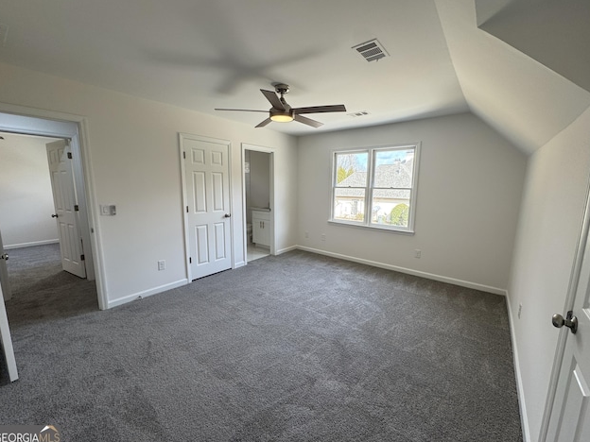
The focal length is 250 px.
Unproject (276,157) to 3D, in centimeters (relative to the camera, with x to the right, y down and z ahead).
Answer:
(-36, -126, 495)

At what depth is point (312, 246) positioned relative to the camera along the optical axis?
5.50 m

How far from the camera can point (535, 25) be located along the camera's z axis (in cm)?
102

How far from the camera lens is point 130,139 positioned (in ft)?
10.1

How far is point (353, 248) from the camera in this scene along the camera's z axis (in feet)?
16.0

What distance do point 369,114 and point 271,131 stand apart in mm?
1892

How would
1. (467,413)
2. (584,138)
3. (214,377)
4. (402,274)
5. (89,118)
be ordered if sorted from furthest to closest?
(402,274), (89,118), (214,377), (467,413), (584,138)

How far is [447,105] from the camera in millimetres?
3188

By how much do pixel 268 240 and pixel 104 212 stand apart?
3.15 metres

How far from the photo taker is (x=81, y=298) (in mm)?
3306

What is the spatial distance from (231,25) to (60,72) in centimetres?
196

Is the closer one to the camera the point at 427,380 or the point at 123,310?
the point at 427,380

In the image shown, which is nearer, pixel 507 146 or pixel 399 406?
pixel 399 406

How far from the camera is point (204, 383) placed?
190cm

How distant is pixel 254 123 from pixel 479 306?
421 centimetres

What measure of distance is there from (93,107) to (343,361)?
144 inches

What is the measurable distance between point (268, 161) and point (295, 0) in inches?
190

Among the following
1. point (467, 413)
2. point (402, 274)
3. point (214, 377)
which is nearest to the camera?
point (467, 413)

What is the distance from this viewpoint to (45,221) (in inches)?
238

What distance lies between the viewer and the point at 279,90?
8.81ft

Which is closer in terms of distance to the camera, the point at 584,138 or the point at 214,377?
the point at 584,138

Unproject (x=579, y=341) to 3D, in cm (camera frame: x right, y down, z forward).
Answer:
(112, 47, 98)

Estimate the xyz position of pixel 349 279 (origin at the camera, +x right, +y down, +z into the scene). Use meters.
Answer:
(0.86, 0.92, 3.97)
